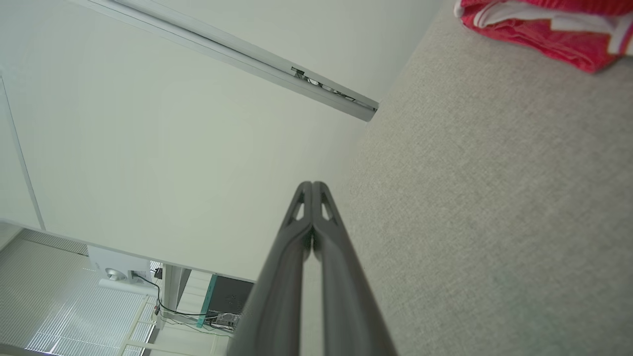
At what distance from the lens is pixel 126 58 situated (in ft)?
1.991

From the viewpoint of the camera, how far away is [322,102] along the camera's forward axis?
0.685 m

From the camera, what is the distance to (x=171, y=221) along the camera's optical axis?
97.9 centimetres

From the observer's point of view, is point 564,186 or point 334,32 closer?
point 564,186

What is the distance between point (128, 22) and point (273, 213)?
27.88 inches

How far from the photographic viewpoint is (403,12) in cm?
55.3

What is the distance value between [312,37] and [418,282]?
1.905 ft

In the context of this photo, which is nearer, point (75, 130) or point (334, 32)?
point (334, 32)

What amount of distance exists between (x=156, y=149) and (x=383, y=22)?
754mm

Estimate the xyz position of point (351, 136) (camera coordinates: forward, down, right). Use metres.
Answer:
(0.749, -0.119, 0.111)

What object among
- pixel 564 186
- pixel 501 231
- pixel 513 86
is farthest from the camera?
pixel 513 86

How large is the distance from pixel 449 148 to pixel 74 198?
4.132ft

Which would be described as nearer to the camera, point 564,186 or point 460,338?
point 564,186

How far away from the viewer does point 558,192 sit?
0.406 ft

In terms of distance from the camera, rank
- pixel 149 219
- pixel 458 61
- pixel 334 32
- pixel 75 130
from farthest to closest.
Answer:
pixel 149 219
pixel 75 130
pixel 334 32
pixel 458 61

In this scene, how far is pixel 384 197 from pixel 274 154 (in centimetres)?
56.4

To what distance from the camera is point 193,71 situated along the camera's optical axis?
24.81 inches

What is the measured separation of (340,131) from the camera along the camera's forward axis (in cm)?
74.1

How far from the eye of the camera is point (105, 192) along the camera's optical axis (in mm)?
885

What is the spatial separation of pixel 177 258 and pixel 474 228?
1.248 m

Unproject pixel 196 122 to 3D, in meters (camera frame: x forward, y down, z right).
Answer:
(0.718, -0.154, -0.353)

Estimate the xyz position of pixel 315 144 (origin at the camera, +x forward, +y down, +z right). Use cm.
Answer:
(76.7, -9.5, 0.0)

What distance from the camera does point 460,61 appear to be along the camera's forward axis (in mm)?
231
